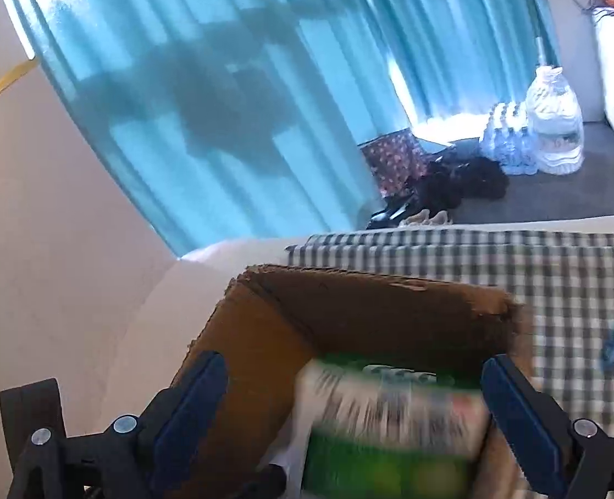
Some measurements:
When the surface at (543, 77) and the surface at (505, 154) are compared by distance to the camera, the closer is the surface at (543, 77).
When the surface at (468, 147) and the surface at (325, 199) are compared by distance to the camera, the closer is the surface at (325, 199).
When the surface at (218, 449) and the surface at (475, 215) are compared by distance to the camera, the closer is the surface at (218, 449).
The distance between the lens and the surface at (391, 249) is 38cm.
